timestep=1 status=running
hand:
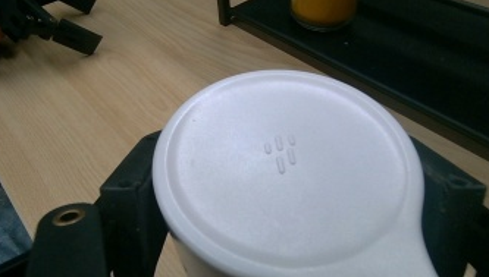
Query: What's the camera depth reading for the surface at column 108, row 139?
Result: ~24.7 cm
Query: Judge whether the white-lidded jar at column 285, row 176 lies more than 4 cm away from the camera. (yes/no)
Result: yes
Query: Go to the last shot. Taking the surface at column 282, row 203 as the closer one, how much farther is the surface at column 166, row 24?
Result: ~30.0 cm
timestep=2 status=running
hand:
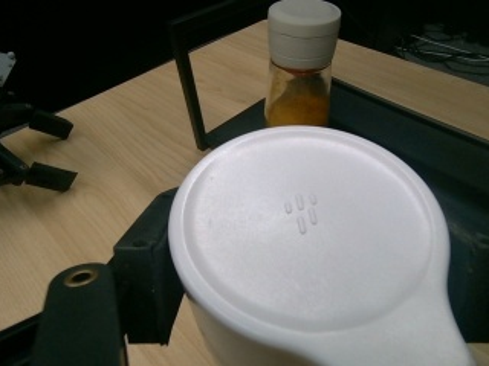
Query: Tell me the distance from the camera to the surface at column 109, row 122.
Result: ~42.9 cm
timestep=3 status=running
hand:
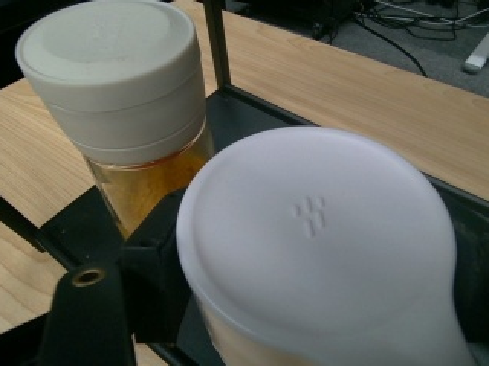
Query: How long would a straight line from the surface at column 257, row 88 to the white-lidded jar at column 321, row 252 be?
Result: ~30.3 cm
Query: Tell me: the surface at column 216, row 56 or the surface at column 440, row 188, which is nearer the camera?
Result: the surface at column 440, row 188
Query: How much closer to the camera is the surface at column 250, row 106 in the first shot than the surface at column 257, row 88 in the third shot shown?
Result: 26.3 cm
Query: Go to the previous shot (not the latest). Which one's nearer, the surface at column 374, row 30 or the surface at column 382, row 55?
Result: the surface at column 382, row 55
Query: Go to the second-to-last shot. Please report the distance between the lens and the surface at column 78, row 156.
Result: ~38.7 cm
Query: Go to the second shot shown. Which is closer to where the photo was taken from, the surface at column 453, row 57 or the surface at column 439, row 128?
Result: the surface at column 439, row 128
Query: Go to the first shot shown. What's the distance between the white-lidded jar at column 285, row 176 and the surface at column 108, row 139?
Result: ~21.6 cm
